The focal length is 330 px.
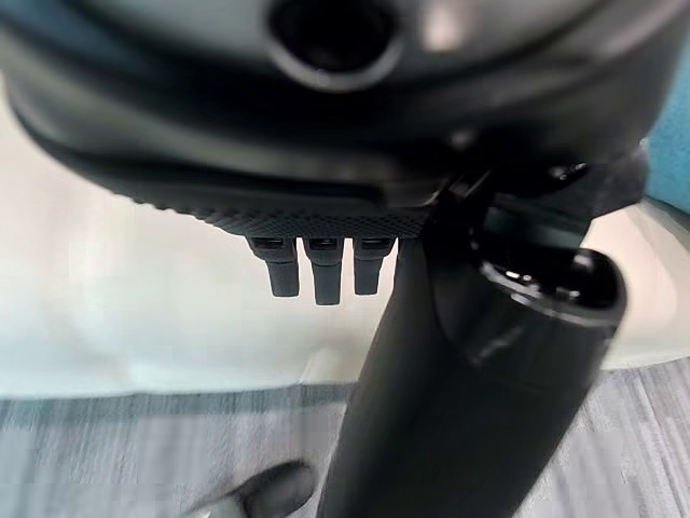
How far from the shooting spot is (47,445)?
49.4cm

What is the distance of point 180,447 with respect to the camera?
542 mm

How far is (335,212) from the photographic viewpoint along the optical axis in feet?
0.221

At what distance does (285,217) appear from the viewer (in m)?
0.073

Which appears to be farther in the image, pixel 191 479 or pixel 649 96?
pixel 191 479

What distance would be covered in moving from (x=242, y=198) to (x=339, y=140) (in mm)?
23

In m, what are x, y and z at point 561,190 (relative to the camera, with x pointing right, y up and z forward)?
(0.036, 0.014, 0.058)

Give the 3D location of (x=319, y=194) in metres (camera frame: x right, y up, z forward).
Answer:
(-0.008, 0.014, 0.061)

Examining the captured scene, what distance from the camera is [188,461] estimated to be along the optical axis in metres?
0.539

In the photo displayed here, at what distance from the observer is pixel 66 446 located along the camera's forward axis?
0.502 metres

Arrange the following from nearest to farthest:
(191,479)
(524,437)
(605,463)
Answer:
(524,437) → (191,479) → (605,463)

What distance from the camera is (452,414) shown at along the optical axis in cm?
6.2

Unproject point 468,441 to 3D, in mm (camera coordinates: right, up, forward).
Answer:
(21, -33, 62)

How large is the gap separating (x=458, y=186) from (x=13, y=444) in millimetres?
738

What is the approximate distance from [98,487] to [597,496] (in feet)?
3.271

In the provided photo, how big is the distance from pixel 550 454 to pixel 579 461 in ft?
3.027

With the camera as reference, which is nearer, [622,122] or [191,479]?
[622,122]

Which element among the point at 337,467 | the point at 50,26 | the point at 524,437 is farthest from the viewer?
the point at 337,467

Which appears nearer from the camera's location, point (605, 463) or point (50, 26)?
point (50, 26)

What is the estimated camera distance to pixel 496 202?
5.7 centimetres

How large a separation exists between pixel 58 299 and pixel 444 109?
35.8 cm

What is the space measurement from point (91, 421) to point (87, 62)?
0.676 m

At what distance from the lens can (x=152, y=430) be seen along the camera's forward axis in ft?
1.771
